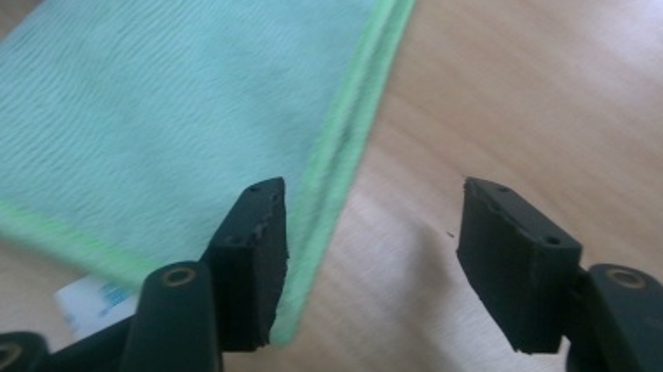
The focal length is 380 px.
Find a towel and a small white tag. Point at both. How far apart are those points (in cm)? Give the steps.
Towel: at (173, 88), depth ≈ 13.5 cm
Small white tag: at (96, 303), depth ≈ 11.0 cm
Offset in the image plane ≈ 7.0 cm
Depth offset = 13.5 - 11.0 = 2.5 cm
Total distance = sqrt(offset in the image plane^2 + depth offset^2) = sqrt(7.0^2 + 2.5^2) = 7.4 cm
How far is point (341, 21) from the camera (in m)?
0.155
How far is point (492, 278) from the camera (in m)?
0.081
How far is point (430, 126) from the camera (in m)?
0.139
